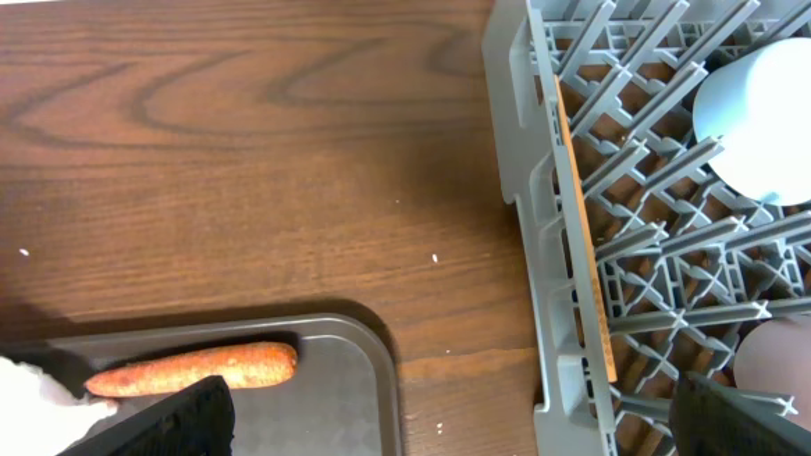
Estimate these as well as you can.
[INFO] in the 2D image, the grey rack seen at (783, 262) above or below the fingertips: above
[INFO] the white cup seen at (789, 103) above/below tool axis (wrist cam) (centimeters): 3.6 up
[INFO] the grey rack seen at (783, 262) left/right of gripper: right
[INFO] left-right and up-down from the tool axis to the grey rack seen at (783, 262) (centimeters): 26.4 right and 8.3 down
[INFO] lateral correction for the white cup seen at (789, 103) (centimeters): 22.2 right
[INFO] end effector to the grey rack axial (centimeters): 24.1
